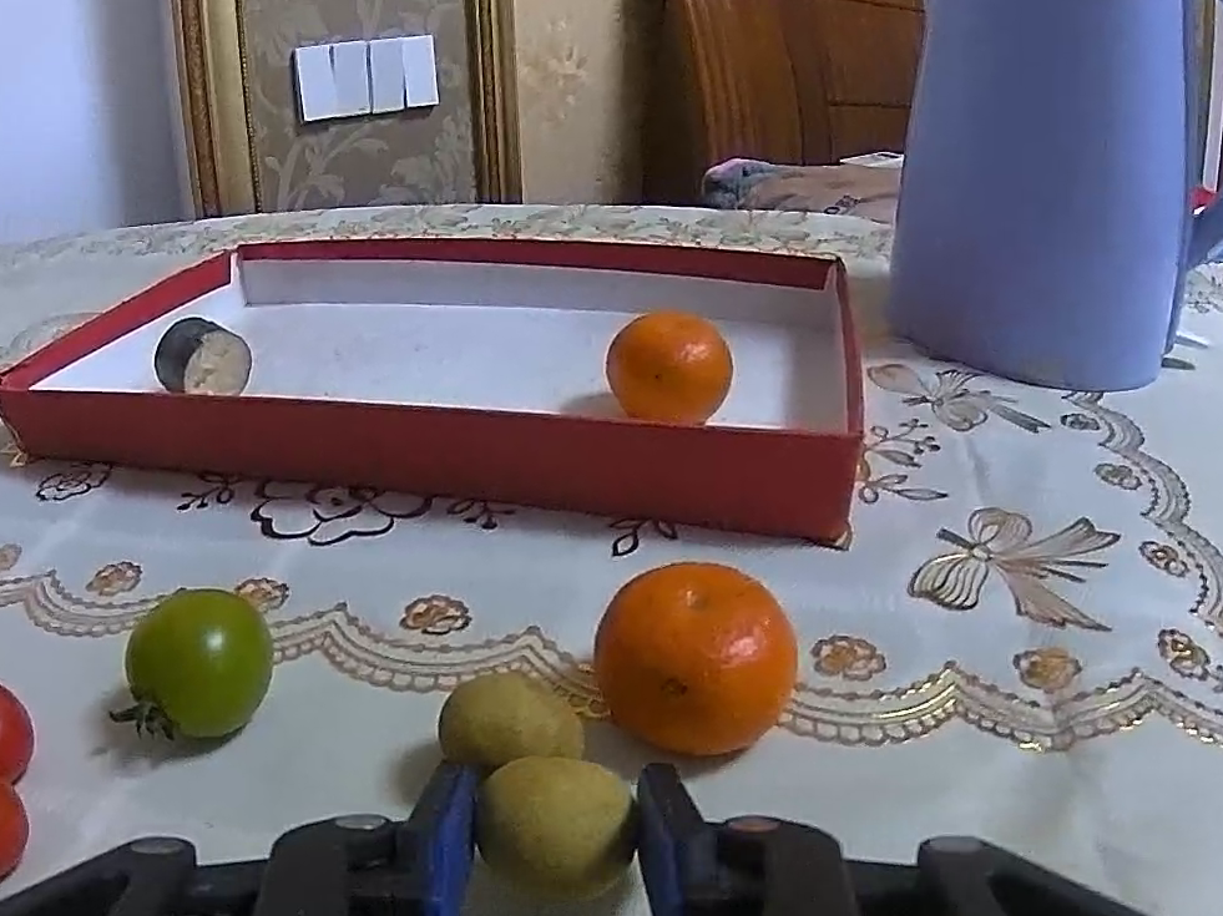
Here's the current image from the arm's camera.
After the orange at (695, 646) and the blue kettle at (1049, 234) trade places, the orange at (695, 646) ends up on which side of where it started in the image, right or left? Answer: right
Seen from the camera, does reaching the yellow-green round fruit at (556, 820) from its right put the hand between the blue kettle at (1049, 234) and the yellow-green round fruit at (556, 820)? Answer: yes
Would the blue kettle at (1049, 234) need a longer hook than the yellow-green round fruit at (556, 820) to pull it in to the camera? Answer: yes
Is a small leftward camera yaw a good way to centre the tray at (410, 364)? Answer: yes
